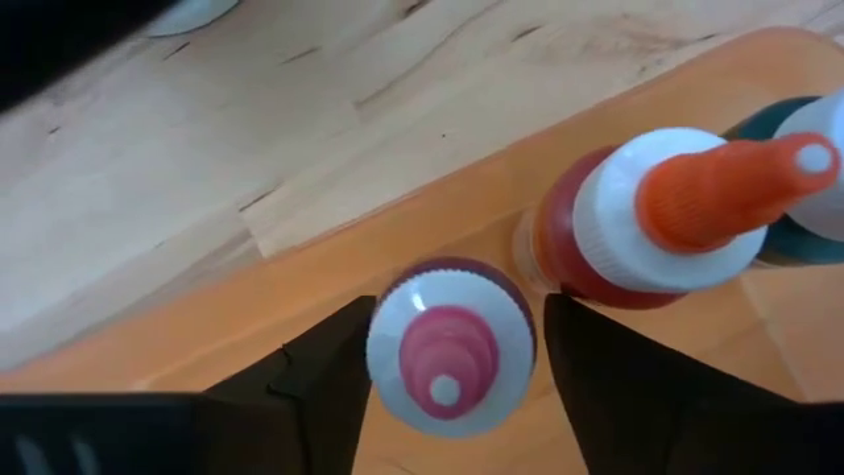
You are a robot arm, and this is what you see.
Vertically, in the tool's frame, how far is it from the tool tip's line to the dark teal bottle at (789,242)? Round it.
Up by 3 cm.
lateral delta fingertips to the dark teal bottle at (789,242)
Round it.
Right by 6 cm.
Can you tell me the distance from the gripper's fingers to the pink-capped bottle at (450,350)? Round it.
Roughly 4 cm.
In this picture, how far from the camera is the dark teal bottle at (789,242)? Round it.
Roughly 8 cm.
